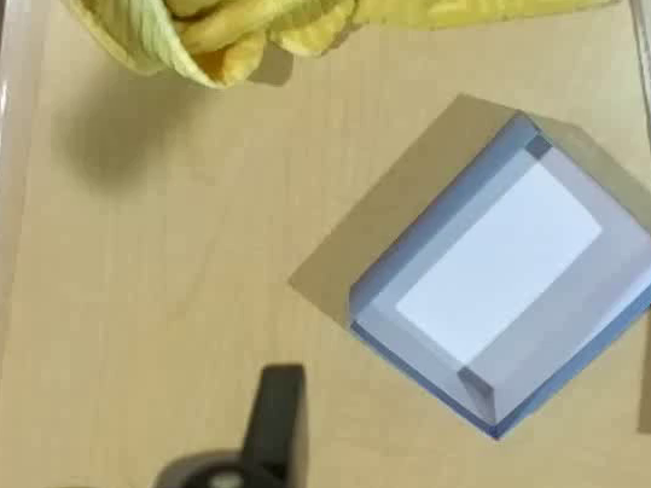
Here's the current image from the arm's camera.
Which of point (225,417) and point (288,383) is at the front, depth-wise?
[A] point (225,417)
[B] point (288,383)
B
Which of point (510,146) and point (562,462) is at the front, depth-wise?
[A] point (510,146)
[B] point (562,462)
A
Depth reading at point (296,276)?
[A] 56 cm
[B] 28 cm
A
